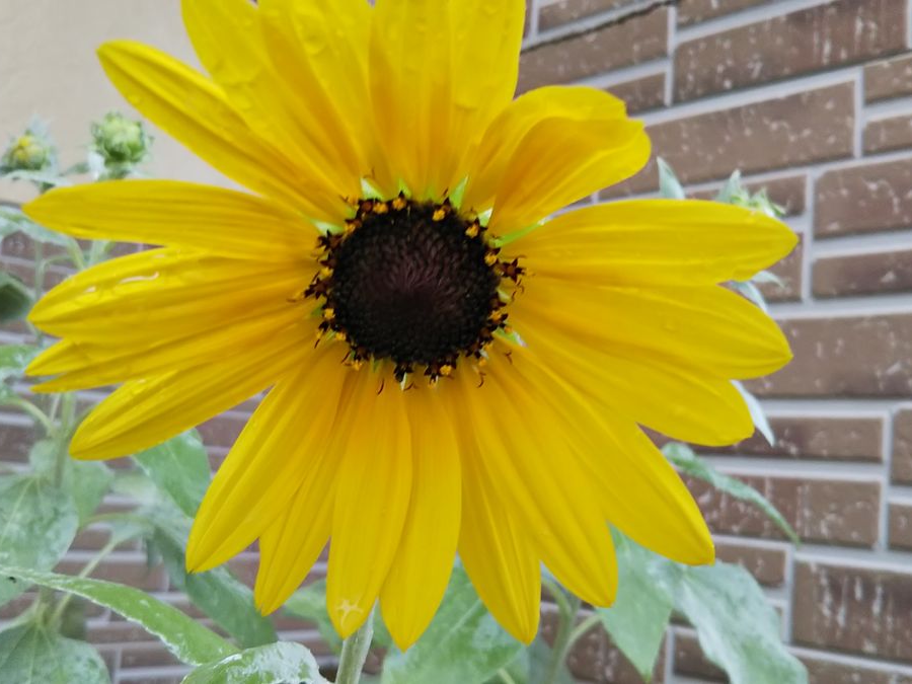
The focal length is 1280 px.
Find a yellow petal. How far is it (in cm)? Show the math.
Pixel: (172, 217)
Opposite edges: (21, 207), (316, 234)
Size in pixels = sqrt((316 - 21)**2 + (234 - 207)**2) = 296 px
True size ~ 5.6 cm
Depth = focal length * true size / size in pixels = 1280 * 5.6 / 296 = 24.2 cm
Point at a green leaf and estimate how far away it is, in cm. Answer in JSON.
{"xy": [130, 609], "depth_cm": 24.8}
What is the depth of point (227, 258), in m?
0.26
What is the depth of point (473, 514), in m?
0.26
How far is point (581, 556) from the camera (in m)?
0.25
